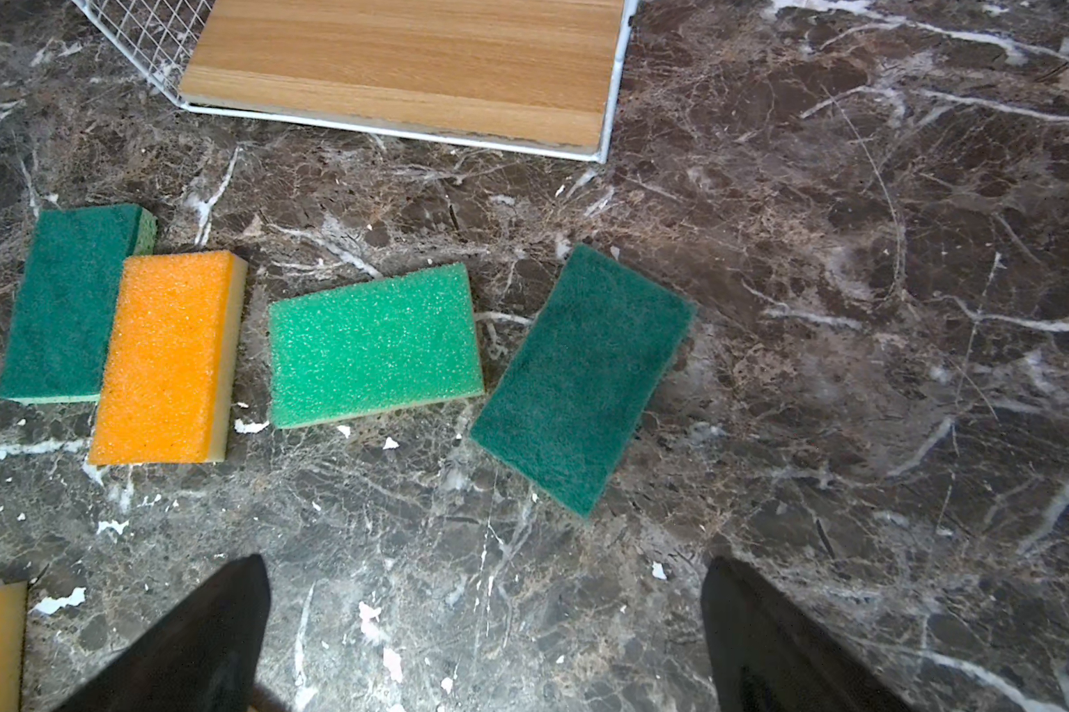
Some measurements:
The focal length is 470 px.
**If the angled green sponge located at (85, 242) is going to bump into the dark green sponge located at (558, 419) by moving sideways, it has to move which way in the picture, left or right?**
Right.

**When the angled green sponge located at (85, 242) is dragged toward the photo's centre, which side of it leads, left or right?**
Right.

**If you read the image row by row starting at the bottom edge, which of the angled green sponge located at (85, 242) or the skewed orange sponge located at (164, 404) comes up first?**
The skewed orange sponge.

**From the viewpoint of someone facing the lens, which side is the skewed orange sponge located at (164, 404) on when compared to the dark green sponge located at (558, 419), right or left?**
Right.

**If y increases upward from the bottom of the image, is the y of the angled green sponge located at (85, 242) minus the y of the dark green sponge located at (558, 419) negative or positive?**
Positive.

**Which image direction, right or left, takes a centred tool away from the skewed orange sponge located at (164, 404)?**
Right.

